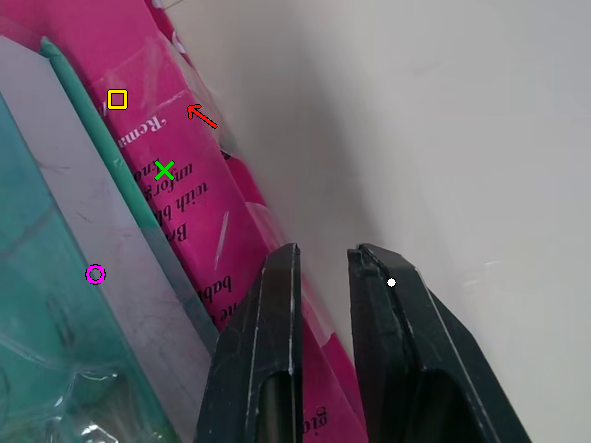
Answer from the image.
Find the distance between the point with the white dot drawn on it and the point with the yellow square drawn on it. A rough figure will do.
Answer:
4 inches
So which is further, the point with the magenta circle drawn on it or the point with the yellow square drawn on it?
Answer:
the point with the yellow square drawn on it
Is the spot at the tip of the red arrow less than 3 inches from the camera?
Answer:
no
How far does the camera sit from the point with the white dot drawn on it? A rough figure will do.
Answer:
3 inches
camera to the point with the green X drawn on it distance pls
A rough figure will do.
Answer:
4 inches
